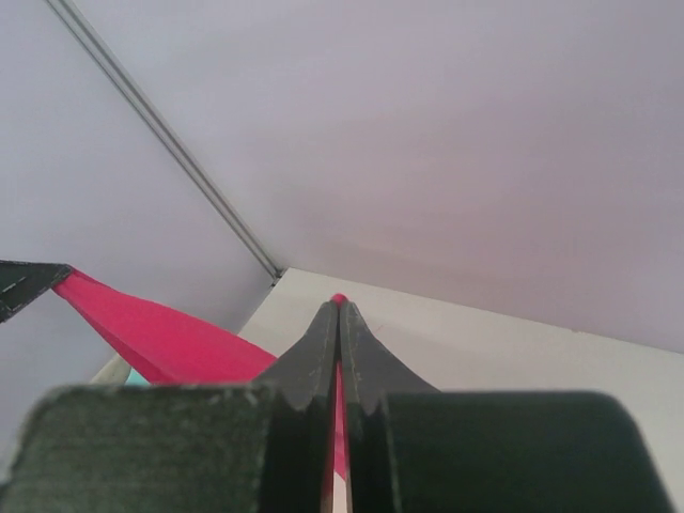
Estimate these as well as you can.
What's the camera's distance to the surface at <324, 77>?
21.8 inches

Need depth of the surface at <302, 430> from the camera.
1.8 inches

Could you work out the distance between the surface at <517, 130> and the surface at <324, 77>?
10.2 inches

Check: the surface at <11, 161> nearer than 10 inches to camera? Answer yes or no.
no

